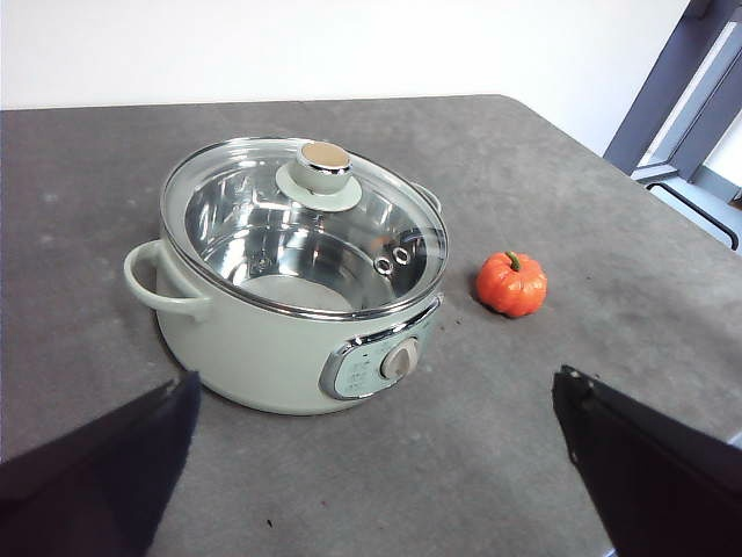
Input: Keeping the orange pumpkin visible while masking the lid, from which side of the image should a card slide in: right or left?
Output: Left
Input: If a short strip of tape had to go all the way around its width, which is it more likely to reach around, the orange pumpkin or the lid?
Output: The orange pumpkin
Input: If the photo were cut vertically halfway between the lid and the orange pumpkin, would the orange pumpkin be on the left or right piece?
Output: Right
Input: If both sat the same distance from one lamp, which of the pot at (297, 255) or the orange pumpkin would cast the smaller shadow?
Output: The orange pumpkin
